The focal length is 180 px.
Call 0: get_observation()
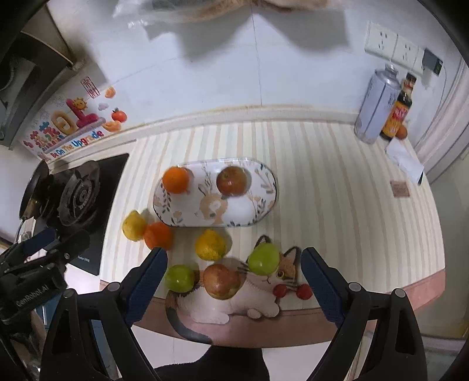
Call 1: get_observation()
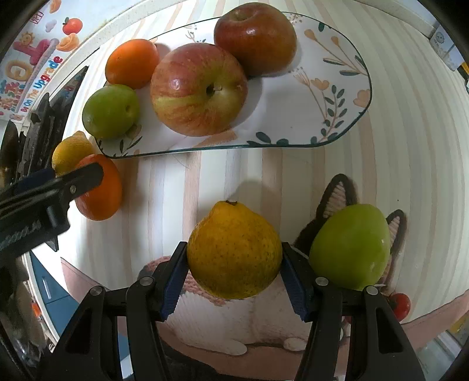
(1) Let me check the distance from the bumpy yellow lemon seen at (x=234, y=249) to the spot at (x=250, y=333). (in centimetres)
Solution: ~11.4 cm
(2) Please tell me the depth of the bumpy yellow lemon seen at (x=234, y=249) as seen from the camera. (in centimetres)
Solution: ~8.4 cm
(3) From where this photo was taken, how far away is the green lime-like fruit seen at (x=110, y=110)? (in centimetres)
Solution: ~11.3 cm
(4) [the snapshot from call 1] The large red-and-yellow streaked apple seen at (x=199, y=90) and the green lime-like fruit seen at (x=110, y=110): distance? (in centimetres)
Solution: ~9.1 cm
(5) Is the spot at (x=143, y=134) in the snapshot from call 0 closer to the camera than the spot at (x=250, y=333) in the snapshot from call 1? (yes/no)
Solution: No
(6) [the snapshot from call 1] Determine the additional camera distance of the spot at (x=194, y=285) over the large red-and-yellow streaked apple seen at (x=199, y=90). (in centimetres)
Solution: ~6.3 cm
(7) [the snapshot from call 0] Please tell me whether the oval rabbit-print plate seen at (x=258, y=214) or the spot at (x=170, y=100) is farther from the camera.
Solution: The spot at (x=170, y=100)
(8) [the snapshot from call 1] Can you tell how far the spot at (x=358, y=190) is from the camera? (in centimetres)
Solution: ~11.7 cm
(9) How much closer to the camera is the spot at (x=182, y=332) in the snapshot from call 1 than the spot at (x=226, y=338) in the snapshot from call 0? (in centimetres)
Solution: 12.4 cm
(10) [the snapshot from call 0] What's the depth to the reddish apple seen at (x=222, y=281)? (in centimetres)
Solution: ~27.3 cm
